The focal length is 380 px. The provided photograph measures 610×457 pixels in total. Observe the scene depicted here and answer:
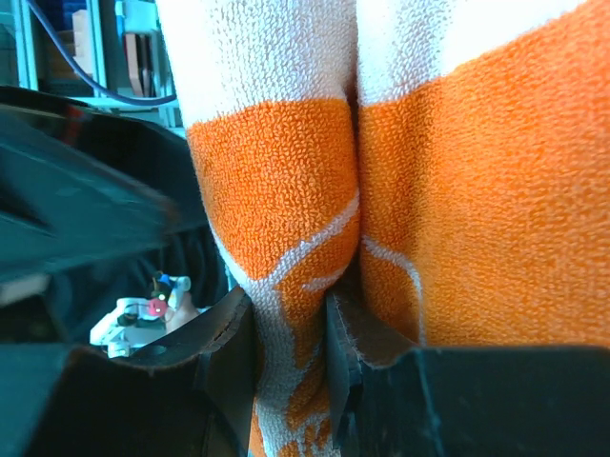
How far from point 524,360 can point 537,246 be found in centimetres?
5.8

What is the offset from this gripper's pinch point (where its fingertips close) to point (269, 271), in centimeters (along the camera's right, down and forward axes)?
(-0.6, -0.7, -3.8)

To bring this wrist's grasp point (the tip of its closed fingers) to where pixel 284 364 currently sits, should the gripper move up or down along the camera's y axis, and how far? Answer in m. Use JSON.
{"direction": "down", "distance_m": 0.023}

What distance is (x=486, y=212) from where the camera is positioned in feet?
0.288

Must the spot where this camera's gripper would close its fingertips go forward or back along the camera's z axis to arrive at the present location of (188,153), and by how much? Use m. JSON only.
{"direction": "forward", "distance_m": 0.042}

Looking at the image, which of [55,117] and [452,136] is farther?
[55,117]

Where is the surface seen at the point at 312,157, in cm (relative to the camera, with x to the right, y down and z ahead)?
(0.1, -2.1, 10.5)

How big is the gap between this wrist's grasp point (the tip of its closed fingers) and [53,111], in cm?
13.5

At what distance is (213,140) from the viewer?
0.353ft

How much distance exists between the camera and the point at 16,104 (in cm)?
15.7

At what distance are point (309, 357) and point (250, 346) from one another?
0.025 metres

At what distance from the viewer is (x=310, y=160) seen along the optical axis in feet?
0.344

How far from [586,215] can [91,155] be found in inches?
8.52

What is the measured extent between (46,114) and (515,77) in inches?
7.24

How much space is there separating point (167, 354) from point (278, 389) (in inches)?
2.41

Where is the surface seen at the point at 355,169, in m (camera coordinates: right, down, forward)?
(0.015, -0.019, 0.115)

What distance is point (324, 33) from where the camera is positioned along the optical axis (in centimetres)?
10.1

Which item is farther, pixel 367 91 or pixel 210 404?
pixel 367 91

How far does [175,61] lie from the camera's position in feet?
0.353

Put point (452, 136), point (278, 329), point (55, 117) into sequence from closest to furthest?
1. point (452, 136)
2. point (278, 329)
3. point (55, 117)

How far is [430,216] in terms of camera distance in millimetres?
102

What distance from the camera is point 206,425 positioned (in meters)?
0.064

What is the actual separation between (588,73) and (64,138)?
8.03 inches

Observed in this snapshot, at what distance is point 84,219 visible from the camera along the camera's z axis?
0.106 meters

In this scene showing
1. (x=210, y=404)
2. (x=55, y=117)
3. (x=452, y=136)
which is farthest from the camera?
(x=55, y=117)

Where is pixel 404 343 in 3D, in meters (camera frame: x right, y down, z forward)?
(0.021, 0.024, 0.079)
